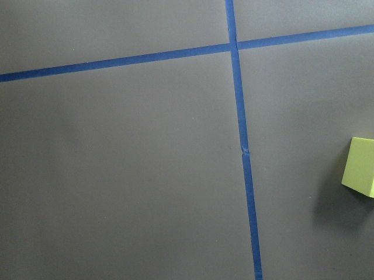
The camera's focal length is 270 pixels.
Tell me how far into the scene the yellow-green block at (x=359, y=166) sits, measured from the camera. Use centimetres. The depth is 32.2 centimeters.
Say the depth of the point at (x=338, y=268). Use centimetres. The camera is 36.0 centimeters from the point at (x=338, y=268).
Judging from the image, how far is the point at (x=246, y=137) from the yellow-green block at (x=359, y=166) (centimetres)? Around 13.6 centimeters, point to point.
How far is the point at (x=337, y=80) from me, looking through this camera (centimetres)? 34.2 centimeters or so.
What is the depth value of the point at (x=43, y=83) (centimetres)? I'd estimate 35.6 centimeters.
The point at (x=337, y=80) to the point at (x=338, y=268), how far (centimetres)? Best guess: 24.8 centimeters.
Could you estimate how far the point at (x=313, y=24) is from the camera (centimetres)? Its depth is about 33.8 centimeters.
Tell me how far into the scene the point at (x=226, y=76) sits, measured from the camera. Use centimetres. 34.7 centimeters.
